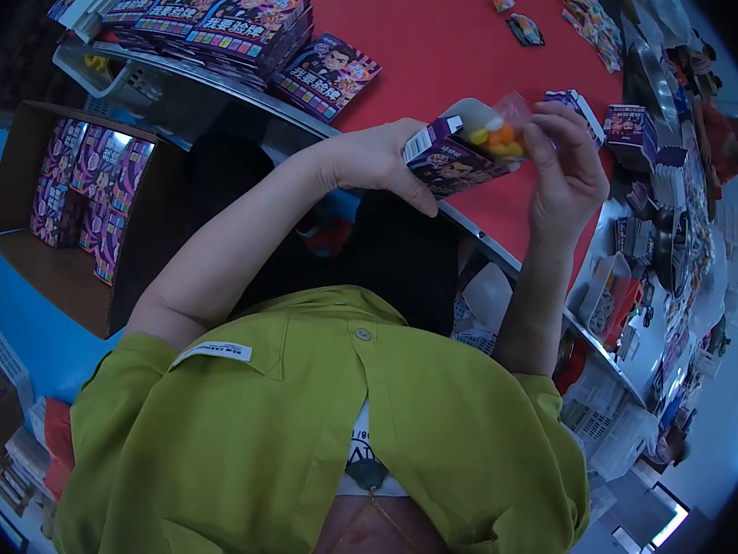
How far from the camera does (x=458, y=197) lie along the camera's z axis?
1.21m

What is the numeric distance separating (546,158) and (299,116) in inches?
9.68

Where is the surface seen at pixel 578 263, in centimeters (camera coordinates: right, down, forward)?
(37.1, -2.4, 40.2)

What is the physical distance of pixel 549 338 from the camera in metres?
0.26

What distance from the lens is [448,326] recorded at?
1.443ft

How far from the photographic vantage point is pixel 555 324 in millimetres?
256

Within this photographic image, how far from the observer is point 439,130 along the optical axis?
0.17m

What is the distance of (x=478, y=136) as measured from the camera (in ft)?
0.59

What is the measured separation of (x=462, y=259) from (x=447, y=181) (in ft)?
2.18

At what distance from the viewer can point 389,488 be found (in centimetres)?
14.1

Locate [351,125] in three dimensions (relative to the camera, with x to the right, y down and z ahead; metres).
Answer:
(-0.018, -0.170, 0.286)

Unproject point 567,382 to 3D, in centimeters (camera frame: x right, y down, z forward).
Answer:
(86.7, 45.6, 94.7)

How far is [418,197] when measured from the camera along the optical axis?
0.22 m

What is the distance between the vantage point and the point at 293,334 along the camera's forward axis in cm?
19.1
